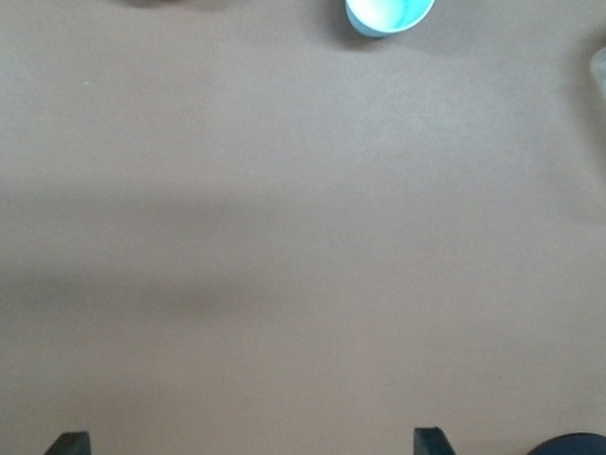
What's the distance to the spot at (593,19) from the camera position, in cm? 51.5 cm
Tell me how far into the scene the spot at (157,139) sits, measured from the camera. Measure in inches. 20.9 in
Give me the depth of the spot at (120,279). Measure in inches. 21.9 in
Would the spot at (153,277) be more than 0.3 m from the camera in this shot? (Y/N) Y
